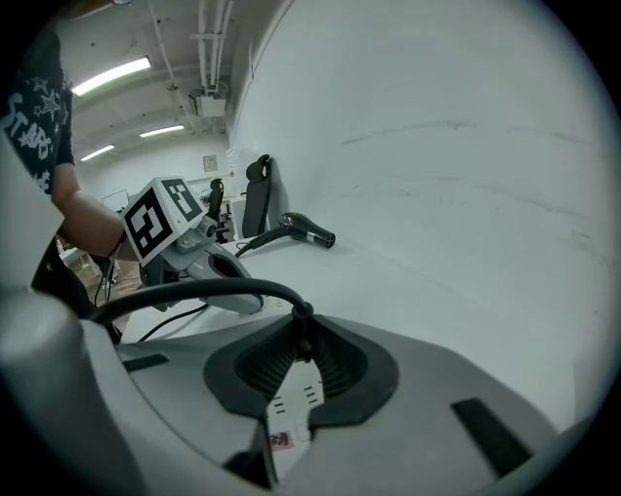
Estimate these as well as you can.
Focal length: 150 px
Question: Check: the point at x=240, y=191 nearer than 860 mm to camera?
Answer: no

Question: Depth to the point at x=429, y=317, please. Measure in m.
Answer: around 0.190 m

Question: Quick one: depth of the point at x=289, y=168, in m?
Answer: around 0.727 m

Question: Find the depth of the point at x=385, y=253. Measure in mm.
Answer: around 367 mm

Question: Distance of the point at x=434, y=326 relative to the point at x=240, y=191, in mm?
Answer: around 1584 mm

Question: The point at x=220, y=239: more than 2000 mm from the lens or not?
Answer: no

